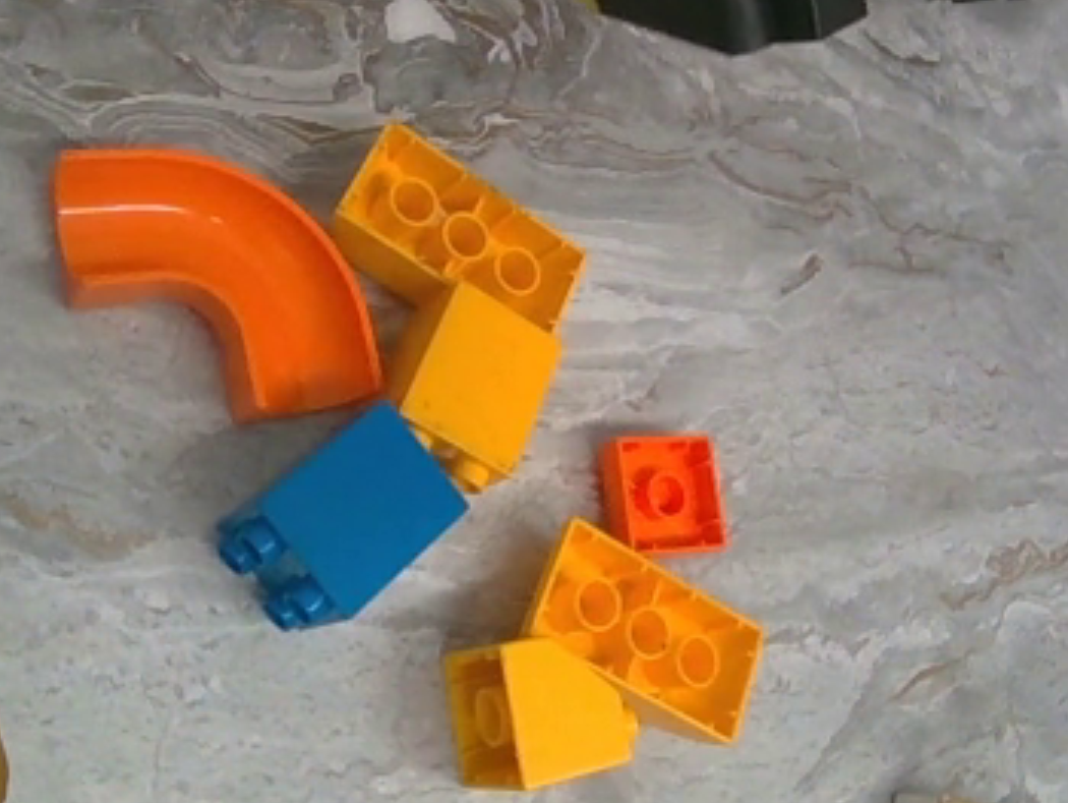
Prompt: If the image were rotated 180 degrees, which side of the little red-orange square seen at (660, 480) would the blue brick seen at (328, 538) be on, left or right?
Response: right

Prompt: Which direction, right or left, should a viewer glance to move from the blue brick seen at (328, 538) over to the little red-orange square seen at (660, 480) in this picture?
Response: right

